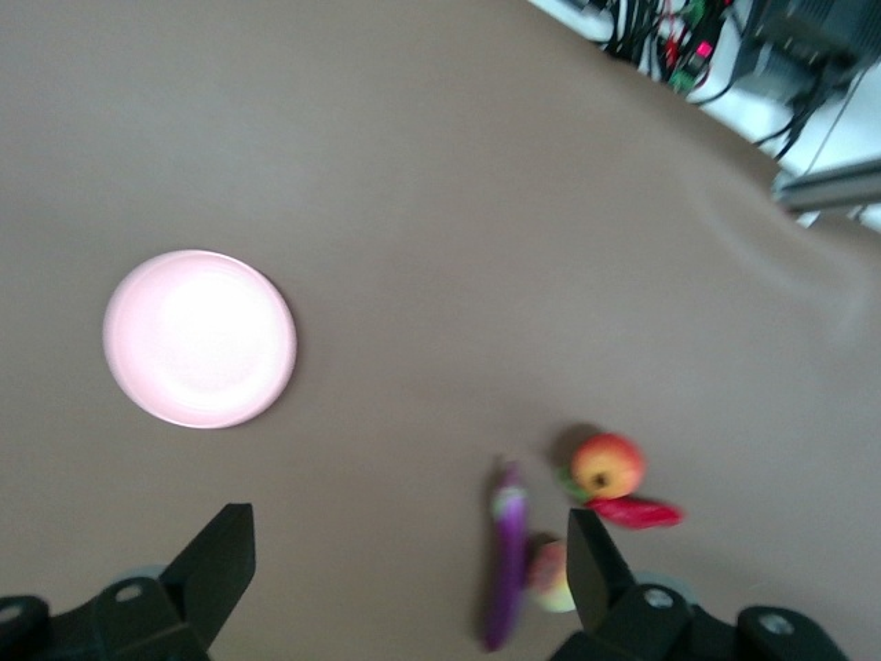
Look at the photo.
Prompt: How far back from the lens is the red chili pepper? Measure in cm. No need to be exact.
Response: ~65 centimeters

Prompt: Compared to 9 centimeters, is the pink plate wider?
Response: Yes

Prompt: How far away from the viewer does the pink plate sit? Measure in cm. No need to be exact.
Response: ~61 centimeters

